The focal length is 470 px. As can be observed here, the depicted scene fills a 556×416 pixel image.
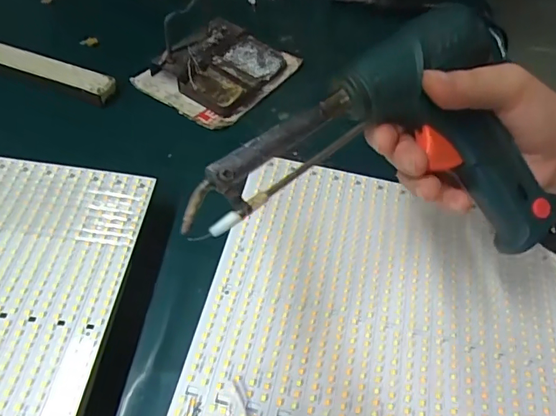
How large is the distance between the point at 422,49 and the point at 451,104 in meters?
0.032

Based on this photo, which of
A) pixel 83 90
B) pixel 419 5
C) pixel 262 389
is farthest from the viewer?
pixel 419 5

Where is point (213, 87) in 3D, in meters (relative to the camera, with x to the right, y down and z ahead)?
(-0.067, -0.126, 0.486)

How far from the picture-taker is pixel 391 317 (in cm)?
30.6

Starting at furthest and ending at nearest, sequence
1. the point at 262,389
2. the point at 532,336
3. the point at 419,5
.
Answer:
the point at 419,5 → the point at 532,336 → the point at 262,389

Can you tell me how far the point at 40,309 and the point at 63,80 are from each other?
0.258 metres

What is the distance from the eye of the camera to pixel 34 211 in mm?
336

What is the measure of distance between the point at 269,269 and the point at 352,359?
0.266 feet

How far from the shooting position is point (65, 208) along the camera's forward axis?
1.116 feet

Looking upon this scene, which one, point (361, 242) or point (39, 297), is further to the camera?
point (361, 242)

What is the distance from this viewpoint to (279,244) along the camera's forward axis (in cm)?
33.7

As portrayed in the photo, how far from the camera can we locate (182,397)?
0.269 metres

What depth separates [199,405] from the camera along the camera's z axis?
26.5 cm

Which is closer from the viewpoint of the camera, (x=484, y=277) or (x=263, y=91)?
(x=484, y=277)

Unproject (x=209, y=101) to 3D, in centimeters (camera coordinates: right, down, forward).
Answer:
(-6.9, -10.8, 46.9)

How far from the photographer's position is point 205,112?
46.7cm

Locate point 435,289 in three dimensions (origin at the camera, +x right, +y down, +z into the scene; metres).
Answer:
(0.108, 0.056, 0.321)

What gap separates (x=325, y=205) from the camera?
1.181 ft

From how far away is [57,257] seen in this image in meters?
0.317

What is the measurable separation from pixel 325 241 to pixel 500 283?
0.410 ft

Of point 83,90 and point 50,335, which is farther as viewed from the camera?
point 83,90

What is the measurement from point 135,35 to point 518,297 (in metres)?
0.519

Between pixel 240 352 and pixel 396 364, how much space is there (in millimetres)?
96
